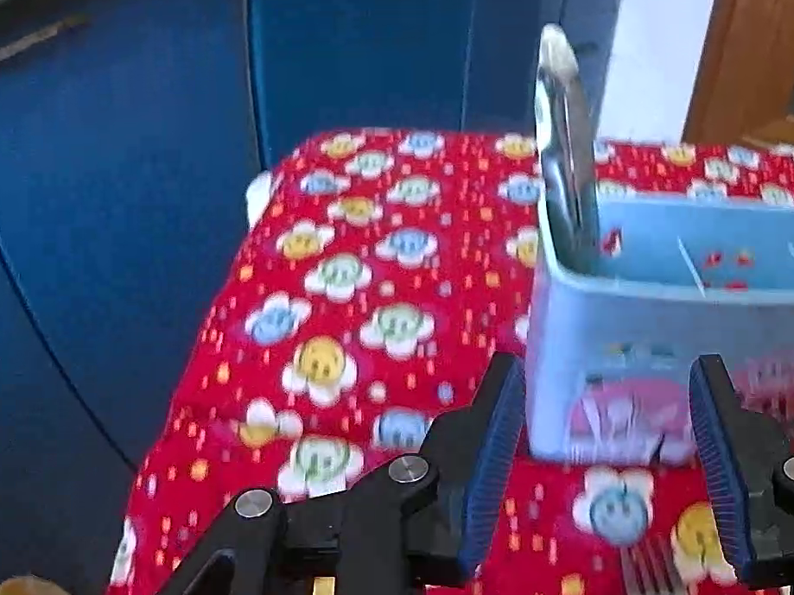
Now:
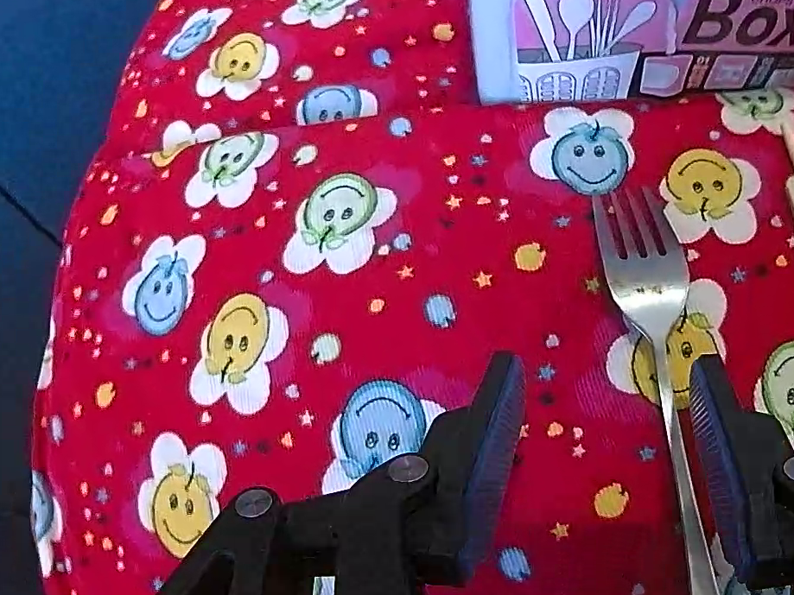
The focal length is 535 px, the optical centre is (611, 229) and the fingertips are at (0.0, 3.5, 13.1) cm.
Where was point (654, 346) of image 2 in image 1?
out of view
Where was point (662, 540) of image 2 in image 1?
out of view
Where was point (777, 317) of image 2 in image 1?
out of view
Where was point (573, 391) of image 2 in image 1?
out of view
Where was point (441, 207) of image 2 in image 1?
[505, 546]
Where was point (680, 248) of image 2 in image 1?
[684, 587]
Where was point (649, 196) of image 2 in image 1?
[663, 547]
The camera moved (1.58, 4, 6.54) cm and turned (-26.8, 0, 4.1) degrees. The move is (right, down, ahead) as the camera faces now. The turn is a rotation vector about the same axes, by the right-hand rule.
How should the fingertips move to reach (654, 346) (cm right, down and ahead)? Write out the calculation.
Same point in image 1: out of view, so can't triangulate
Estimated depth ≈ 14.4 cm
Right of the camera = (x − centre x) × depth / focal length = (654 − 611) × 14.4 / 535 = 1.2 cm
Down from the camera = (y − centre y) × depth / focal length = (346 − 229) × 14.4 / 535 = 3.1 cm
From the fingertips = (right, down, depth) − fingertips = (1.2, 3.1, 14.4) − (0.0, 3.5, 13.1) = (1.2, -0.4, 1.3) cm
If I closed now, would that point be between the fingertips? maybe
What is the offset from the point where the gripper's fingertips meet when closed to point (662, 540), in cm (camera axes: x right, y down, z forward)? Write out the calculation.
Same point in image 1: out of view, so can't triangulate
Estimated depth ≈ 12.3 cm
Right of the camera ≈ 1.3 cm
Down from the camera ≈ 8.1 cm
From the fingertips = (right, down, depth) − fingertips = (1.3, 8.1, 12.3) − (0.0, 3.5, 13.1) = (1.3, 4.6, -0.8) cm
If I closed now, would that point be between the fingertips? no
